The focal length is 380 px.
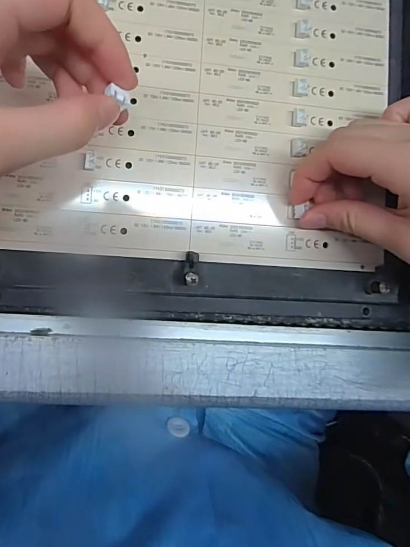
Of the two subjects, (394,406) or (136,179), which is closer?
(136,179)

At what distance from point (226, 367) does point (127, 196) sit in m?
0.12

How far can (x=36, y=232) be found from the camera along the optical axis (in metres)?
0.21

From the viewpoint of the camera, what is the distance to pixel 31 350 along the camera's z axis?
0.21 metres

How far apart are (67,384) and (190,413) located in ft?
0.63

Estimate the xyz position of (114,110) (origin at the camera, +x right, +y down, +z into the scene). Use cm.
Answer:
(-3.9, -7.0, 14.7)

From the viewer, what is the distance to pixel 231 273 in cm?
24.4

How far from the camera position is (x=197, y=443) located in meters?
0.36

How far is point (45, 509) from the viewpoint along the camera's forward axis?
0.811ft

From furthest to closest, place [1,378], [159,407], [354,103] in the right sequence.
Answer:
[159,407]
[354,103]
[1,378]

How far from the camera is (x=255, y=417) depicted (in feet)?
1.54

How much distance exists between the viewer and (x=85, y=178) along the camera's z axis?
21.1 cm

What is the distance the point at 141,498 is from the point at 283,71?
30.9 centimetres

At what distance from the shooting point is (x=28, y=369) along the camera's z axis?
20.6 centimetres

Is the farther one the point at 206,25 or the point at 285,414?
the point at 285,414

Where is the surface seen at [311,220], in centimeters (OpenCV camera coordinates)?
(6.2, -3.5, 23.9)

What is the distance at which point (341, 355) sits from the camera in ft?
0.85

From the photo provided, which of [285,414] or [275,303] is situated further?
[285,414]

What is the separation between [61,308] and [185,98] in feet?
0.49

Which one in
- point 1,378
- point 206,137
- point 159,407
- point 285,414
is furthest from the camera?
point 285,414

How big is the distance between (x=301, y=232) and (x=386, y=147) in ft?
0.25

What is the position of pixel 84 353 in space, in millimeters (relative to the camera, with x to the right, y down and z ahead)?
(-69, 43, 215)

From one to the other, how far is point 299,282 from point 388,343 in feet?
0.22
